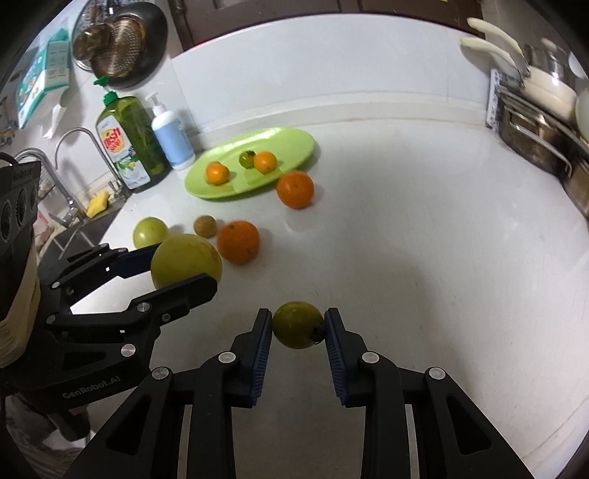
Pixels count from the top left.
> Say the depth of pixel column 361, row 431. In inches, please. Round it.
4 inches
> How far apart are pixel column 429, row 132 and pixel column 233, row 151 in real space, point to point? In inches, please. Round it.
15 inches
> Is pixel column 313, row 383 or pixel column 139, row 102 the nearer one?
pixel column 313, row 383
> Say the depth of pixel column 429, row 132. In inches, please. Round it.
14 inches
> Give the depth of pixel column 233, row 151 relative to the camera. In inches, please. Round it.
15 inches
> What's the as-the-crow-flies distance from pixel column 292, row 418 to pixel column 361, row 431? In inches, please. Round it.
2 inches
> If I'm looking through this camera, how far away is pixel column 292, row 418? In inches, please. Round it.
5 inches
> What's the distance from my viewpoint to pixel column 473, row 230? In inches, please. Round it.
7 inches
